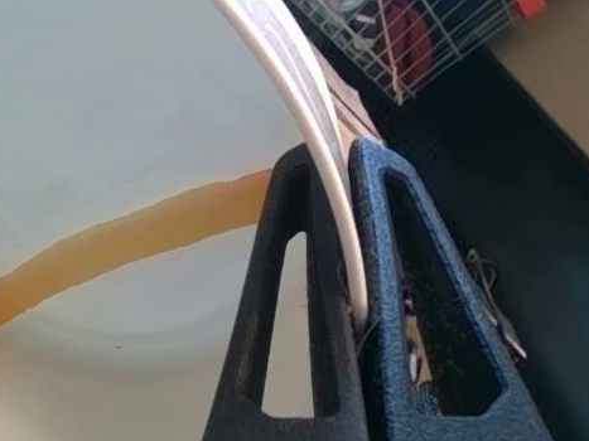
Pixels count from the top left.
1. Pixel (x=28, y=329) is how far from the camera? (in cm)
17.9
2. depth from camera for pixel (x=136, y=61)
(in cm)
14.2
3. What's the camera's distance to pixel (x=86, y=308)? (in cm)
17.8
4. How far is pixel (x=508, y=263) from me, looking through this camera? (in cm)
97.4
